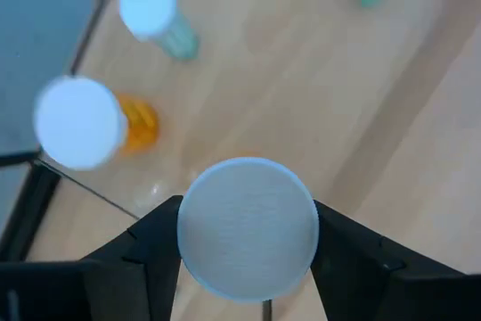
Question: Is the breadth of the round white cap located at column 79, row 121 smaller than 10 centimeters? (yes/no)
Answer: Yes

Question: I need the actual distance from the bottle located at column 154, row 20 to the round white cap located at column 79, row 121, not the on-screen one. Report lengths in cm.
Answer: 6.0

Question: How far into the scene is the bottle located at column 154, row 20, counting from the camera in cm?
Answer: 13.4

